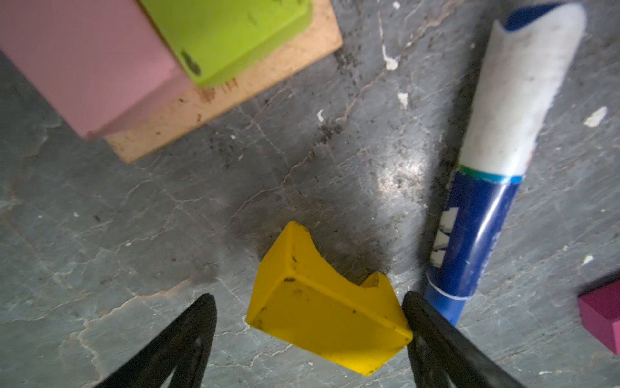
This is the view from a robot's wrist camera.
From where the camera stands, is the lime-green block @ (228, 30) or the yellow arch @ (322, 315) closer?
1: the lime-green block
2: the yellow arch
1: the lime-green block
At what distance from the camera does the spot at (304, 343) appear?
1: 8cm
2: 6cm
1: 8cm
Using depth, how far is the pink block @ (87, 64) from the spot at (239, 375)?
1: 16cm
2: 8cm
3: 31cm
1: 16cm
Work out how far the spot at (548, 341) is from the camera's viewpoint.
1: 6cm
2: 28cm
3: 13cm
3: 13cm
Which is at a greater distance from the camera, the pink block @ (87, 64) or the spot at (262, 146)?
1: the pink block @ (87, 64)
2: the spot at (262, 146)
2: the spot at (262, 146)
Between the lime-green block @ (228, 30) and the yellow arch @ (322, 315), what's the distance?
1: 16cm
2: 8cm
2: 8cm
